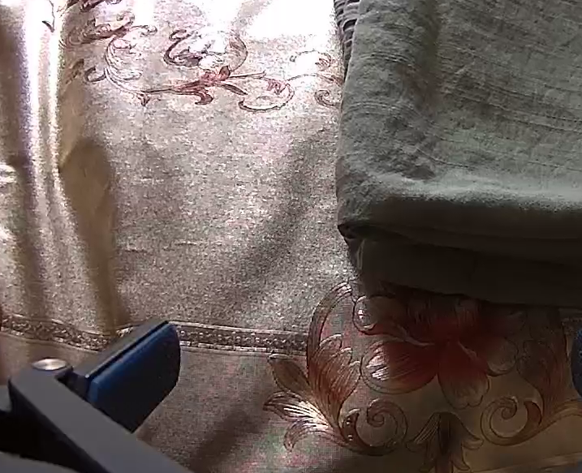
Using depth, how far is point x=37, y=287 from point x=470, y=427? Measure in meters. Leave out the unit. 0.151
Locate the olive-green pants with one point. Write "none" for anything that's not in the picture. x=566, y=102
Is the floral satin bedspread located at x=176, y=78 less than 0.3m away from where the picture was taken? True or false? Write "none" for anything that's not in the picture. True.
